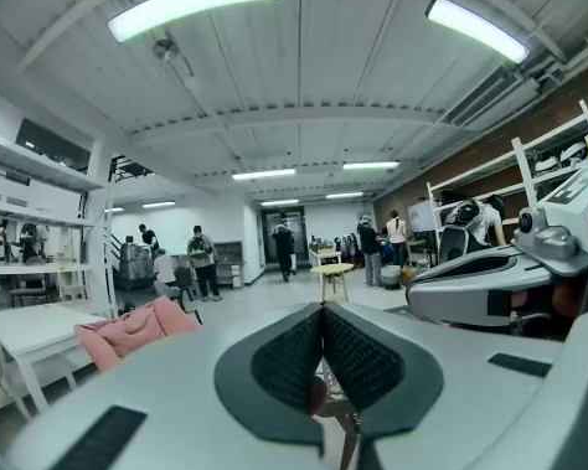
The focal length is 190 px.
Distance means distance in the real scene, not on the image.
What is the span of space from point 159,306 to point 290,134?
3029mm

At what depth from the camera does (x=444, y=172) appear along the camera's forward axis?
3.431 meters

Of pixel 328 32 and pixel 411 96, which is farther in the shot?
pixel 411 96

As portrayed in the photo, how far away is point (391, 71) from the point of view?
1.521 metres

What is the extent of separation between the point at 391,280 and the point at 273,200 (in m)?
3.785

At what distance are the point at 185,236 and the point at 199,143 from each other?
3145 millimetres

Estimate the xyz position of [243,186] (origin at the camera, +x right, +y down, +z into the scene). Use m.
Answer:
(-1.446, -1.344, 5.206)

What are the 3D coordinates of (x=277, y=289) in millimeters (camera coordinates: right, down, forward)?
(-433, 1381, 4784)

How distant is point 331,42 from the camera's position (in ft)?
4.076

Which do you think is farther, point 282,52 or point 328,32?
point 282,52

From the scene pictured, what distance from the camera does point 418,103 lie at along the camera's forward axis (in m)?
2.044

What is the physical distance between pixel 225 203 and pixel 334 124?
3.782 m

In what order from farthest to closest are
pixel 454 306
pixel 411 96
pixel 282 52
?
1. pixel 411 96
2. pixel 282 52
3. pixel 454 306

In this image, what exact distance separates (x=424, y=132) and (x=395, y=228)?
2360mm

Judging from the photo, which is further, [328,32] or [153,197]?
[153,197]

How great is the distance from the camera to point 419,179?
4.395 m

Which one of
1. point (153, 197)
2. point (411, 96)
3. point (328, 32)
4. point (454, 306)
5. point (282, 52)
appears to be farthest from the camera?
point (153, 197)

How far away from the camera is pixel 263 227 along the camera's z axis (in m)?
5.948

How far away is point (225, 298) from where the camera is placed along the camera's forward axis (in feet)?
14.127

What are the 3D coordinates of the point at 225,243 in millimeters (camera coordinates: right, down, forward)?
(-1977, 271, 5397)

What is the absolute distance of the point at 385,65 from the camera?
56.86 inches

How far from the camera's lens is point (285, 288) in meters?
4.794

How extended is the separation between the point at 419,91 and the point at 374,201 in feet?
13.161
